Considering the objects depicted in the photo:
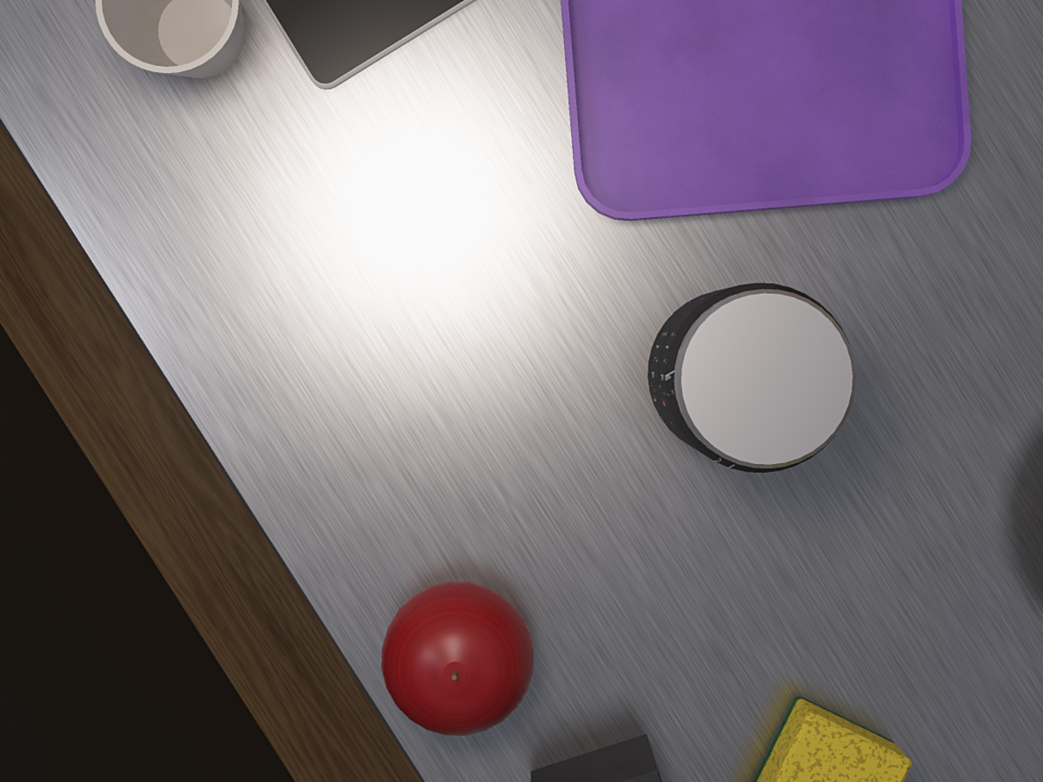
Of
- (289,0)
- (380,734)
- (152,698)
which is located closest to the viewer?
(289,0)

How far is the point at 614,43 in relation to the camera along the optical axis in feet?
2.779

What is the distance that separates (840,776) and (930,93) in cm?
36.2

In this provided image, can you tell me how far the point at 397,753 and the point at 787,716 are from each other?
3.142 ft

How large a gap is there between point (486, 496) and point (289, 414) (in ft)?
0.375

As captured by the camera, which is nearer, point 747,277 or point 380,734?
point 747,277

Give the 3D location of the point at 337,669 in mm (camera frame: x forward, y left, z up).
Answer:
(1743, 201, -304)

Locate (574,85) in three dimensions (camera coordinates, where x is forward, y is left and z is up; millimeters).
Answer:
(836, -28, 160)

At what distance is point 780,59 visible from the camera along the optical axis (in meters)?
0.848

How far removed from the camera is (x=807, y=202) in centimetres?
83.8

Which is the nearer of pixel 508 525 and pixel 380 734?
pixel 508 525

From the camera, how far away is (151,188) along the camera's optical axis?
2.797 ft

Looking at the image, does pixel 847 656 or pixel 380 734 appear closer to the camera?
pixel 847 656

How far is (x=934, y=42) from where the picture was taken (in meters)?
0.847

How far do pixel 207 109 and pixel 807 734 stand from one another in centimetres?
45.4

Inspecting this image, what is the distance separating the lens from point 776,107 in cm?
84.8

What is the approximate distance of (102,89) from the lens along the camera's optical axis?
851mm

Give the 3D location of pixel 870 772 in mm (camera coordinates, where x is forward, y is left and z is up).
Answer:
(822, -180, -197)

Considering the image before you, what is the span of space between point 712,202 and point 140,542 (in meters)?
1.057

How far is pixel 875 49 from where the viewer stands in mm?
847

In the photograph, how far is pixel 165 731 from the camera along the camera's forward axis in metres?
1.464

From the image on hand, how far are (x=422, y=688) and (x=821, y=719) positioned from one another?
8.15 inches

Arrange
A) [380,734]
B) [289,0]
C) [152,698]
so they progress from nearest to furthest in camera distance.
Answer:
[289,0], [152,698], [380,734]
